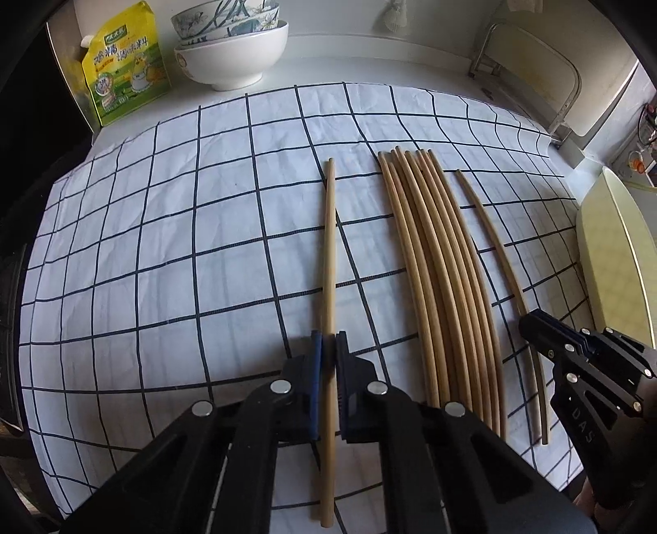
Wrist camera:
Is point (364, 94) further back in the scene than point (507, 311)? Return JSON.
=> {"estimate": true}
Is point (285, 253) further back in the scene than point (225, 88)? Return JSON.
=> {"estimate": false}
Is point (280, 287) further back in the scene than point (339, 197)? Return JSON.
=> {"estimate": false}
Is point (131, 233) less than 14 inches from the camera? Return JSON.
=> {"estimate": true}
How far is it from point (285, 253) over to point (225, 88)? Answer in inches. No need to be exact. Return JSON.
=> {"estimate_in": 10}
